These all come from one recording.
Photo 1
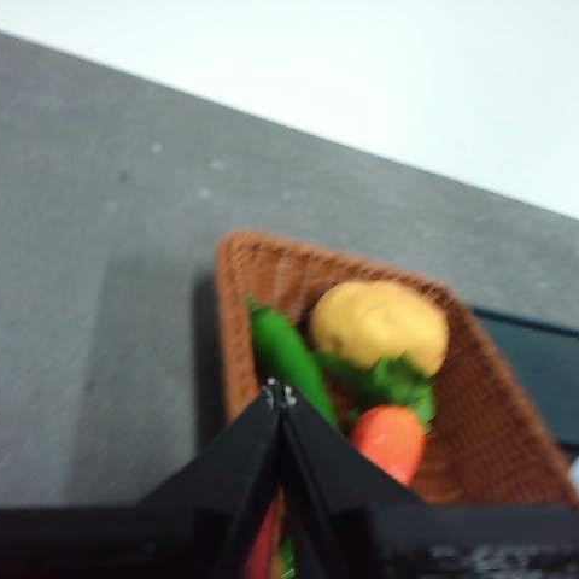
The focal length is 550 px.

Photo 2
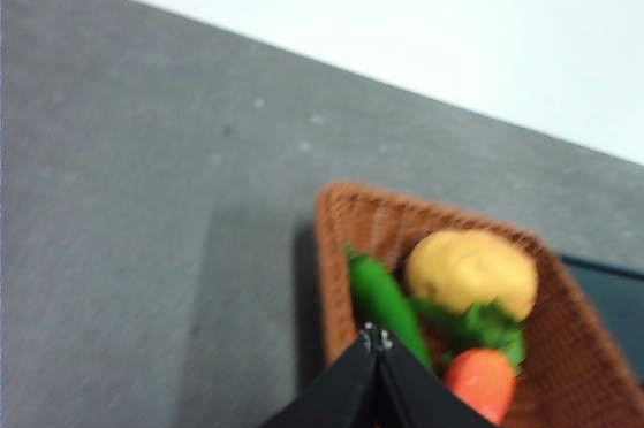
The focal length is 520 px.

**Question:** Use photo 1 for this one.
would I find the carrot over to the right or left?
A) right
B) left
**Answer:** A)

